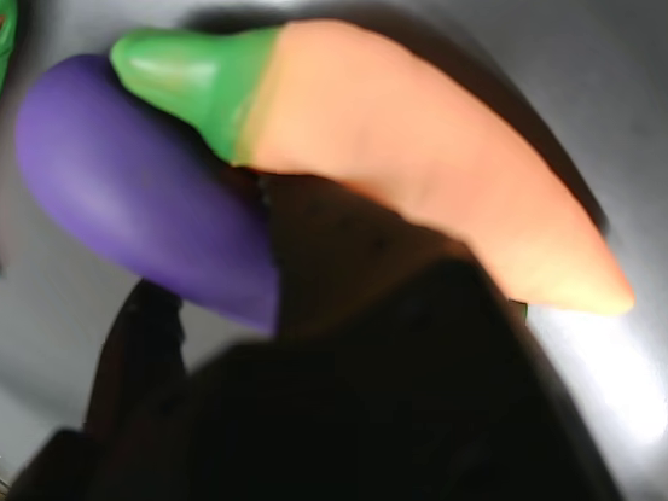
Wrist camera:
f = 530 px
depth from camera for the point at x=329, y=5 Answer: 103 millimetres.
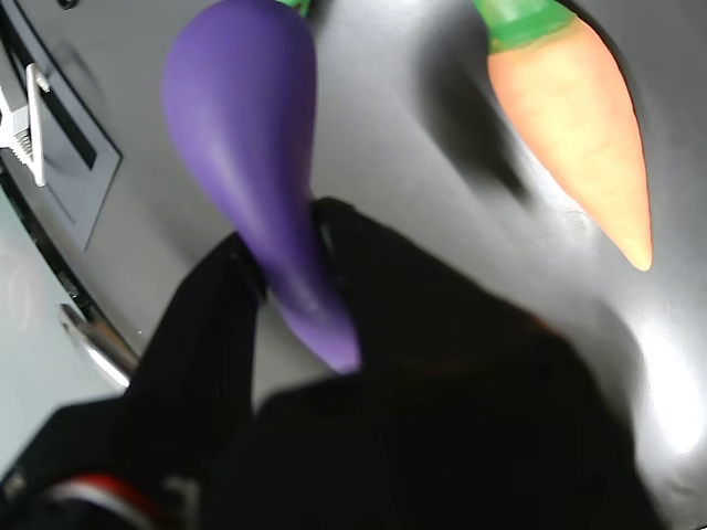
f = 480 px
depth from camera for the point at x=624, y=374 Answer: 223 millimetres.
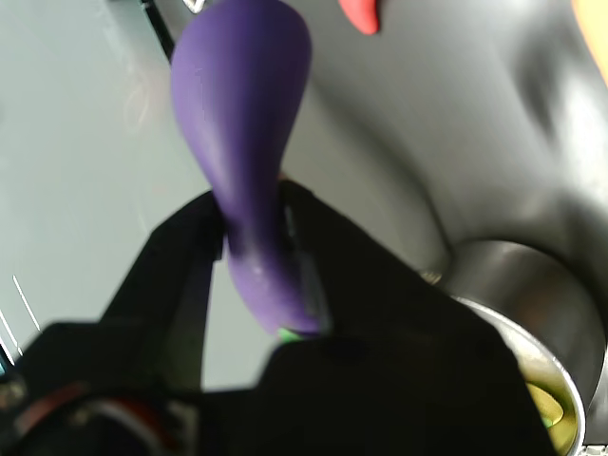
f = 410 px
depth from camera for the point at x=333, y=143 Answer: 385 millimetres.
